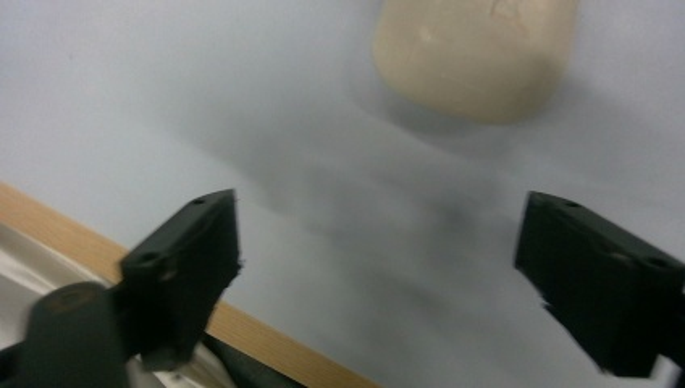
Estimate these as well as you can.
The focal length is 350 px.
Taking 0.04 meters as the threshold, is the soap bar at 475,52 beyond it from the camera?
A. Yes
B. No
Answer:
A.
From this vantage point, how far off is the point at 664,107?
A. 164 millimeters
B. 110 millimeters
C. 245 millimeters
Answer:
B.
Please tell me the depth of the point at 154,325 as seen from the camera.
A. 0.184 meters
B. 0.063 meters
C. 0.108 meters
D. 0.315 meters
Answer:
B.
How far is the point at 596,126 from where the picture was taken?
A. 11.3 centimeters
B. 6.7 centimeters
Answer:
A.
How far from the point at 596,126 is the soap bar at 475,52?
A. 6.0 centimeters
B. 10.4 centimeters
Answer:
A.
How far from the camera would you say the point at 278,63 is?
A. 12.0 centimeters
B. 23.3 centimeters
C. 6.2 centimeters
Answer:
A.
